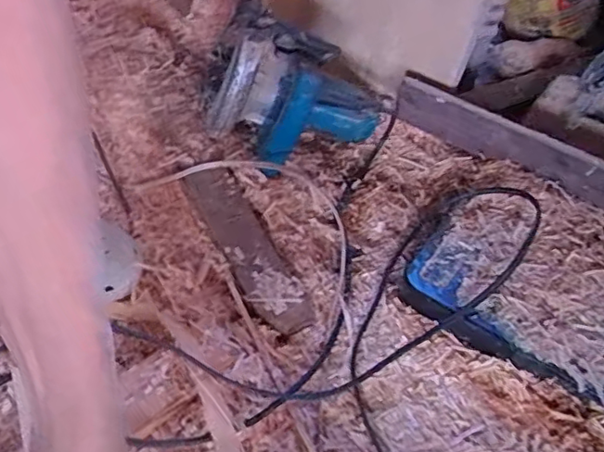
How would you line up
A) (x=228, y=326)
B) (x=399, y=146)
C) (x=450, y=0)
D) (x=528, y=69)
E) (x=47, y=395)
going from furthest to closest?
(x=528, y=69)
(x=399, y=146)
(x=450, y=0)
(x=228, y=326)
(x=47, y=395)

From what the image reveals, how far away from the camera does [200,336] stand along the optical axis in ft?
1.904

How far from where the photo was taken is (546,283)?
611mm

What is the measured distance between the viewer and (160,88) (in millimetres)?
848

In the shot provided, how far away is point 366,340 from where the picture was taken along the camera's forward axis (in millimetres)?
619

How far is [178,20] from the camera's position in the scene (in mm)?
991

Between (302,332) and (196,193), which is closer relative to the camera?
(302,332)

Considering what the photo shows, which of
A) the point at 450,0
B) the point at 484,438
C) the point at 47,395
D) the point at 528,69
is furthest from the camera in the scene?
the point at 528,69

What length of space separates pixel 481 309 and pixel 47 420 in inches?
16.47

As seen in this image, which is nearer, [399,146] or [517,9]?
[399,146]

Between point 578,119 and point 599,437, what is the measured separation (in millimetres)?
419

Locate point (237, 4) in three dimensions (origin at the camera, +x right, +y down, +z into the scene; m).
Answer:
(-0.104, -0.357, 0.956)

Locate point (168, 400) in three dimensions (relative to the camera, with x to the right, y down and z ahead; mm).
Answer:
(-122, 160, 548)

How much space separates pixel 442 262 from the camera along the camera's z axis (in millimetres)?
636

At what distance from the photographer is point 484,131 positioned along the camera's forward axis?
73.2 cm

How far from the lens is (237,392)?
1.869ft

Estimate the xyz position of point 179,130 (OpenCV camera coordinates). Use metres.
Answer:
(-0.162, -0.127, 0.791)

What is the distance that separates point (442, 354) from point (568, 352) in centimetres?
12.1

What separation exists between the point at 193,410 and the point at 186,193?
0.957 ft

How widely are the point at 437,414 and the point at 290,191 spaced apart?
329 millimetres

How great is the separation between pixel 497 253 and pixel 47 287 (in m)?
0.492

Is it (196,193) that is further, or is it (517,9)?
(517,9)

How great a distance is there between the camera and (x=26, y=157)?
0.255 metres
